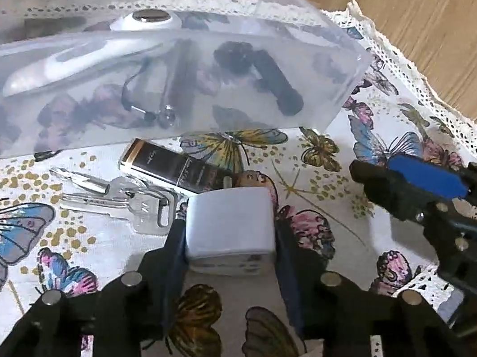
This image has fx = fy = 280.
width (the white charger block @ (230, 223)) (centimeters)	3.5
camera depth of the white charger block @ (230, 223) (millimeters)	108
